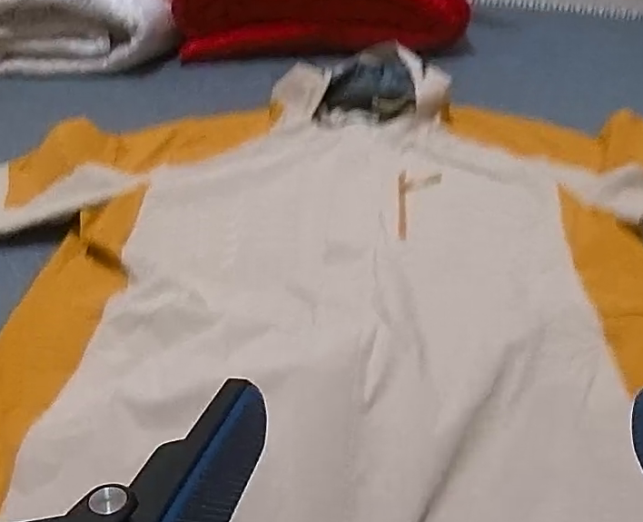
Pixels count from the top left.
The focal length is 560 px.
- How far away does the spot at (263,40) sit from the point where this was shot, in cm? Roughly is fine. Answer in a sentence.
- Looking through the camera, the spot at (263,40) is about 104 centimeters away.
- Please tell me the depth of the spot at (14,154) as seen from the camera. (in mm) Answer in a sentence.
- The spot at (14,154) is at a depth of 814 millimeters.
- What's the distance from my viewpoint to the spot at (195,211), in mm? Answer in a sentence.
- Seen from the camera, the spot at (195,211) lies at a depth of 591 millimeters.
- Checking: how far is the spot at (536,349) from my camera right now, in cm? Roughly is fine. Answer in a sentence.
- In camera coordinates, the spot at (536,349) has a depth of 40 centimeters.
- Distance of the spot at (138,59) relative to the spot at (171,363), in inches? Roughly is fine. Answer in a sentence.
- The distance from the spot at (171,363) to the spot at (138,59) is 33 inches.
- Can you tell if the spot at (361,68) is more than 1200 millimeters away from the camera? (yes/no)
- No
